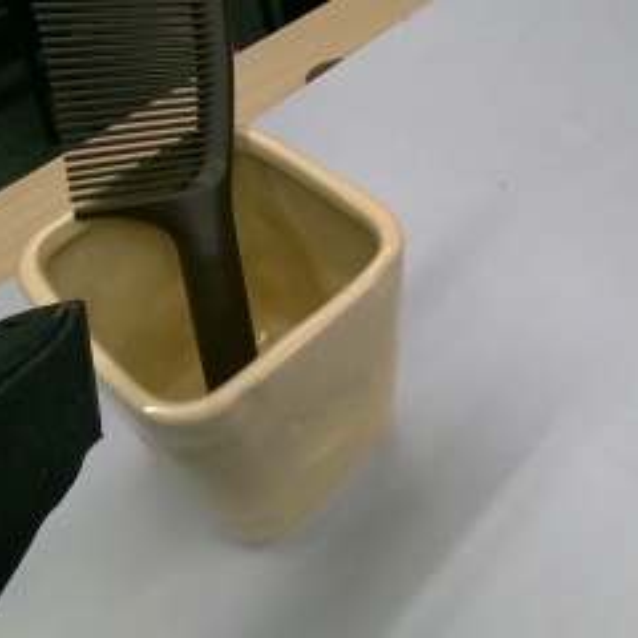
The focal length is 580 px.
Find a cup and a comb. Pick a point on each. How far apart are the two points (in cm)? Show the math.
Cup: at (307, 386), depth ≈ 14.3 cm
Comb: at (160, 160), depth ≈ 16.1 cm
Offset across the image ≈ 7.4 cm
Depth offset = 16.1 - 14.3 = 1.8 cm
Straight-line distance = √(offset across the image² + depth offset²) = √(7.4² + 1.8²) = 7.6 cm
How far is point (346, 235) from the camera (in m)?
0.164
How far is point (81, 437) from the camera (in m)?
0.088
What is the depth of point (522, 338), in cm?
25.2
